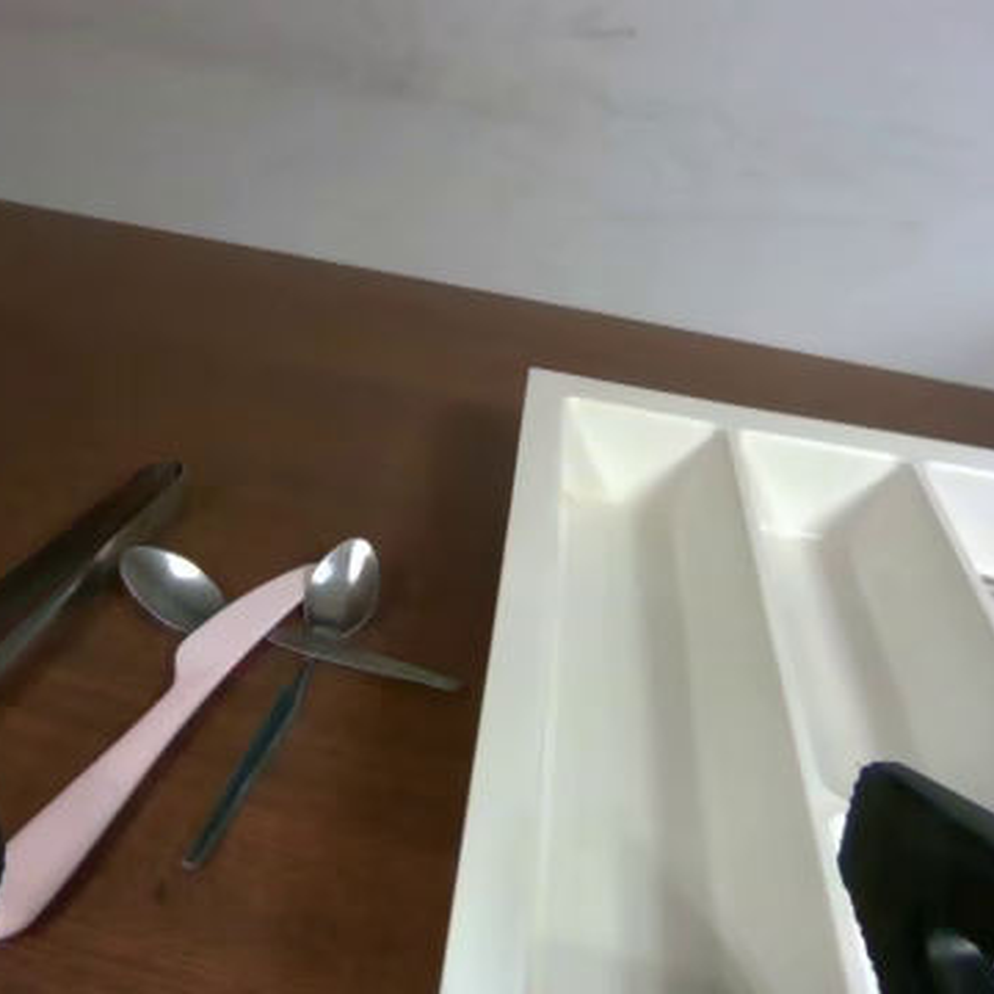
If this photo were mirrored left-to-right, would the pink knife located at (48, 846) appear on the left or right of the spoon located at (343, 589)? Right.
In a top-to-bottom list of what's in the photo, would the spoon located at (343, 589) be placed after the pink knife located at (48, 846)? No.
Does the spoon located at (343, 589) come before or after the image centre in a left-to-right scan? Before.
